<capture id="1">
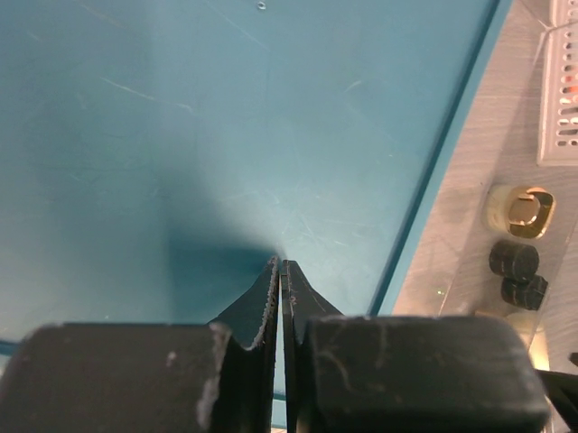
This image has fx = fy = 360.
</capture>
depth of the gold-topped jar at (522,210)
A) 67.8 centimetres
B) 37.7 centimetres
B
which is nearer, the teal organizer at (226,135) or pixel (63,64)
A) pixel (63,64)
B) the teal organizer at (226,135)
A
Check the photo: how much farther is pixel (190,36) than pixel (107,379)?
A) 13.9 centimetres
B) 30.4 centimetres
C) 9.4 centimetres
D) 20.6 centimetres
C
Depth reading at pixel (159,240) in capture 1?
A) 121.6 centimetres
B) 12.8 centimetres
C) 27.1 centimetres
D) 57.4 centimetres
B
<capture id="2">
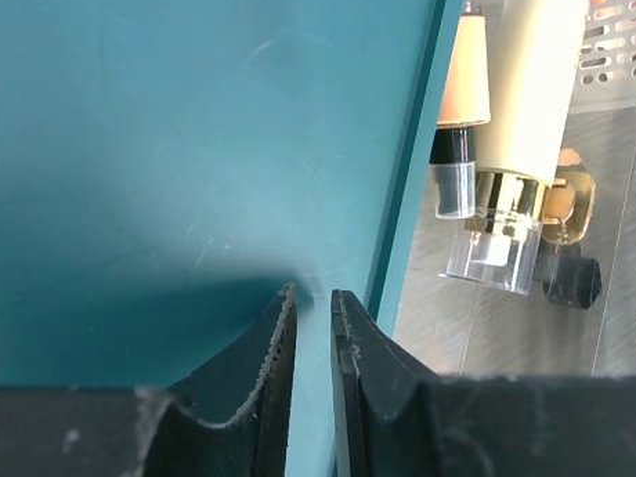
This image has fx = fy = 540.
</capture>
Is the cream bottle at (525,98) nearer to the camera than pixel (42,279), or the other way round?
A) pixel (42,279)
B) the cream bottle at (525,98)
A
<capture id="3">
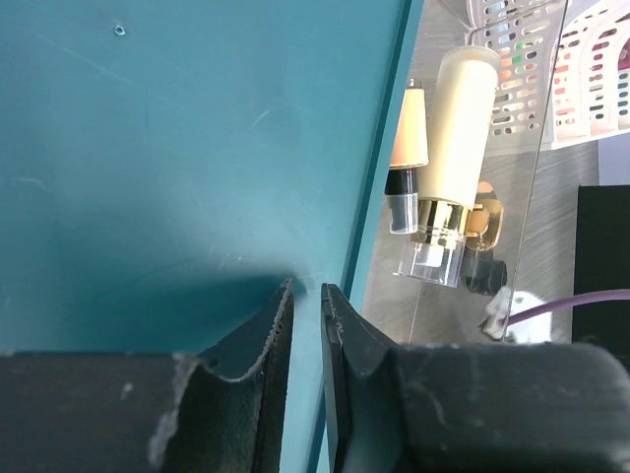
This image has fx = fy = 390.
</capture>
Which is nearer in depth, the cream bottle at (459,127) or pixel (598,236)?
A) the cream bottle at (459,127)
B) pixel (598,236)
A
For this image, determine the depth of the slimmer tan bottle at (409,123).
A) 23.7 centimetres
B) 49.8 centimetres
A
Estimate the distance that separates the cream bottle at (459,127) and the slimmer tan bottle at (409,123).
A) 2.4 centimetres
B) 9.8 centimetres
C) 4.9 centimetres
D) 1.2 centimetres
C
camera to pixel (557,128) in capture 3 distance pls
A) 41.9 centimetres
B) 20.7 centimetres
A
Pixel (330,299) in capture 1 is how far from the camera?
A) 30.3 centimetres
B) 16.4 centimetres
B
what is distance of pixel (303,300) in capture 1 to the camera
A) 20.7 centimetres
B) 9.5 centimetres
B
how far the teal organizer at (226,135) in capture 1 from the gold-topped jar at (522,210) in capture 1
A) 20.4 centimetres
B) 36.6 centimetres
B
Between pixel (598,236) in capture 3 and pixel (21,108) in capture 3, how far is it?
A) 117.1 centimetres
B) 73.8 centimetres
B
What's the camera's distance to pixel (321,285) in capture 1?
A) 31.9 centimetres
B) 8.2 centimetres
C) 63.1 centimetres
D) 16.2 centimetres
D
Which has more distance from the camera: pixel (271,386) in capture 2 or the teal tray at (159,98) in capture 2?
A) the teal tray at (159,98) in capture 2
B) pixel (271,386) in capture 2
A
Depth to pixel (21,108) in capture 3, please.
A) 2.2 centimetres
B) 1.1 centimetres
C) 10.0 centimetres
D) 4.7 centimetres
C
